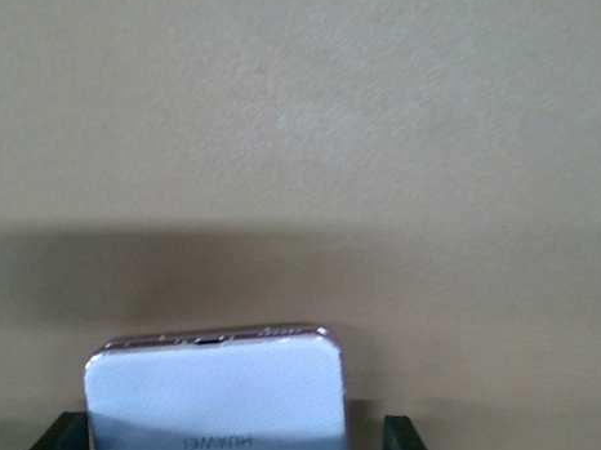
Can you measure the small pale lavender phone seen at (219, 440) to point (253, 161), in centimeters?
roughly 8.0 cm

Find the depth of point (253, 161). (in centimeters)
14.9 cm, roughly.

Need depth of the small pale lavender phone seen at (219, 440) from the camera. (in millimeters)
Its depth is about 135 mm.

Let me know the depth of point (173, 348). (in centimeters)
I'd say 13.3 cm.

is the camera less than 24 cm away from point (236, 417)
yep

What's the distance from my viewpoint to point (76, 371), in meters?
0.150 m.

